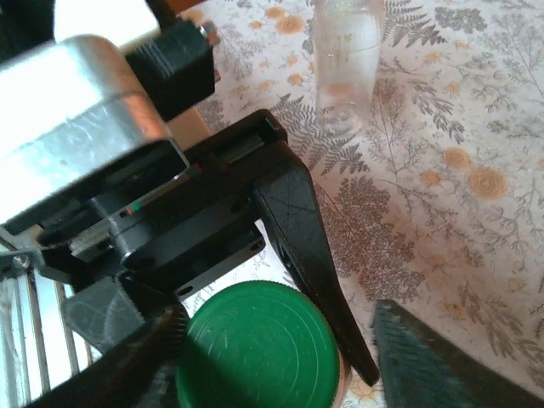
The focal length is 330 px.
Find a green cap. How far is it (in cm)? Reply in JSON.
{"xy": [259, 348], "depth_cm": 7.8}
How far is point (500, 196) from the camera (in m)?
0.335
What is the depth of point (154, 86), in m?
0.067
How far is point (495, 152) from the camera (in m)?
0.358
